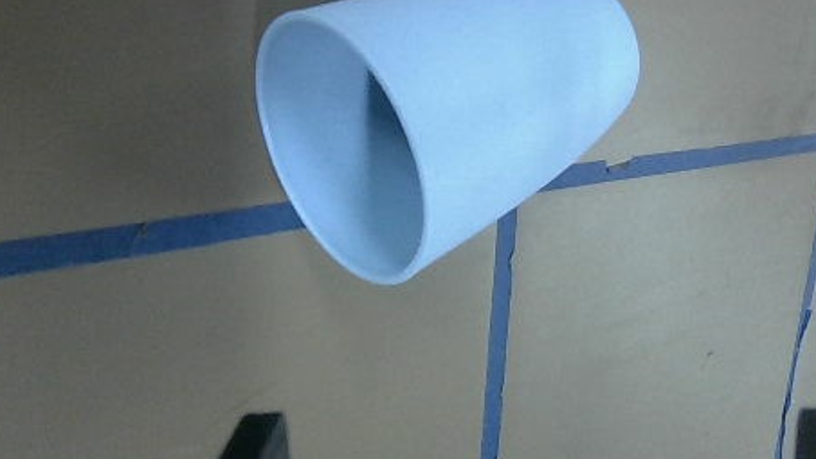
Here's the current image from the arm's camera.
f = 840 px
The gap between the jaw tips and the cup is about 3.3 inches.
